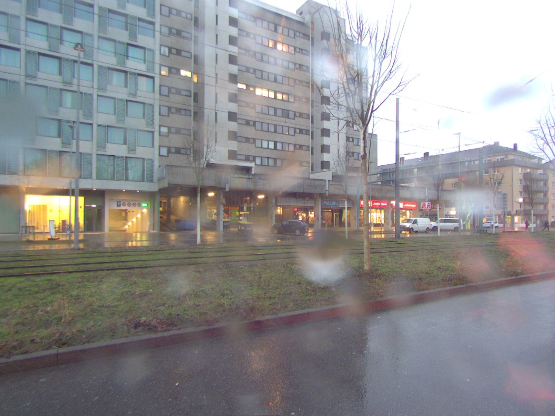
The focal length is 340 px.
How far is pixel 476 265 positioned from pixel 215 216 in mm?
33872

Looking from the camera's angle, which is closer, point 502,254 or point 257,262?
point 257,262

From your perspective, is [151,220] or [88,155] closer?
[88,155]

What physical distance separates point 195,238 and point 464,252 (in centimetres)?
1171

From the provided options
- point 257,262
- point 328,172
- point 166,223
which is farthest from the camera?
point 328,172

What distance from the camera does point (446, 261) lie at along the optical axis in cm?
956

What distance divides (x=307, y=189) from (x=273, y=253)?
33.5 metres

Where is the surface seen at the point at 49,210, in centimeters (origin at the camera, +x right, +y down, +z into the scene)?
(-2216, 27, 3253)

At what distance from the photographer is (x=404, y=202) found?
189 ft

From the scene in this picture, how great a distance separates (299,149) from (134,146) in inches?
1252

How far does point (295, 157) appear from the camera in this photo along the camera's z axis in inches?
2363

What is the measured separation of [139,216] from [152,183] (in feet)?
14.2

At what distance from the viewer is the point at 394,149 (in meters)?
25.0

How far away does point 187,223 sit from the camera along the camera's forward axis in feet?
125

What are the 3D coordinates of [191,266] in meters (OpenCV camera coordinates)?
(-2.10, 1.37, 8.29)

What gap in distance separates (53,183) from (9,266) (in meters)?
27.2

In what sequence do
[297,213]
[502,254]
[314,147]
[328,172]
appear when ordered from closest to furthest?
[502,254] → [297,213] → [328,172] → [314,147]

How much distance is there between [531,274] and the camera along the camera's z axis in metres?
8.28

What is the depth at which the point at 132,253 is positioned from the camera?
11.1 m

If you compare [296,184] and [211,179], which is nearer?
[211,179]

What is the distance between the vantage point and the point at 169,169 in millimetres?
33650

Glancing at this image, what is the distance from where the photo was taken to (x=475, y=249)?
1403 centimetres

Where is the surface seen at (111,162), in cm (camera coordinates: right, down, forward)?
(-1658, -442, 3371)
